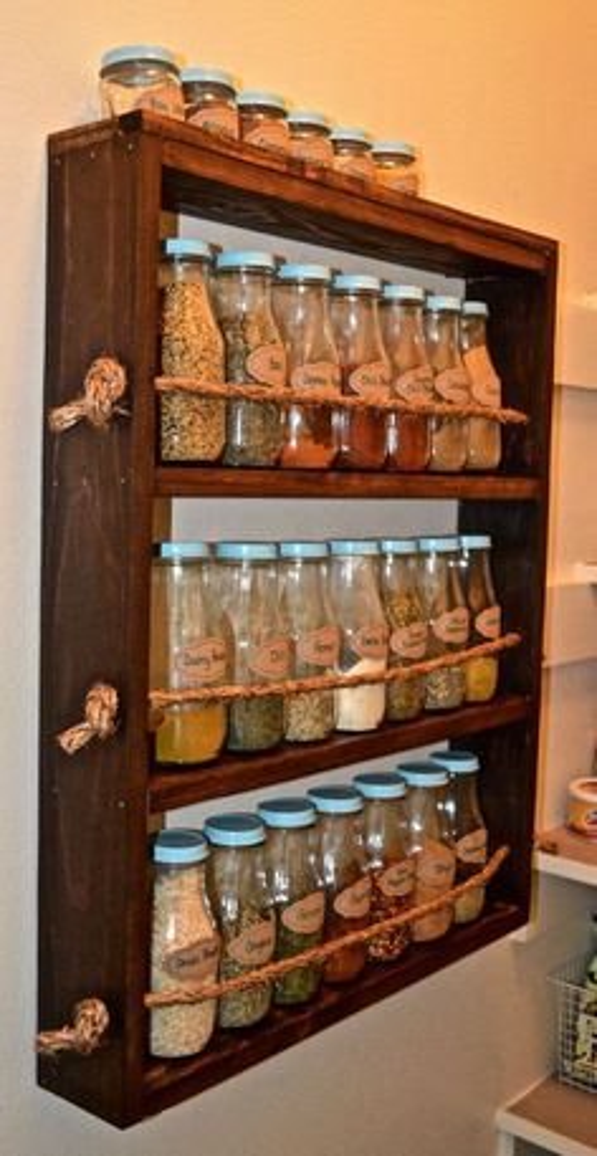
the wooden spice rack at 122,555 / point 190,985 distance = 1 ft.
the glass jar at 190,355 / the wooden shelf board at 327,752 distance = 1 ft.
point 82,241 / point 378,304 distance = 1 ft.
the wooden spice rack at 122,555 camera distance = 4 ft.
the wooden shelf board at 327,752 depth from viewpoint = 5 ft.
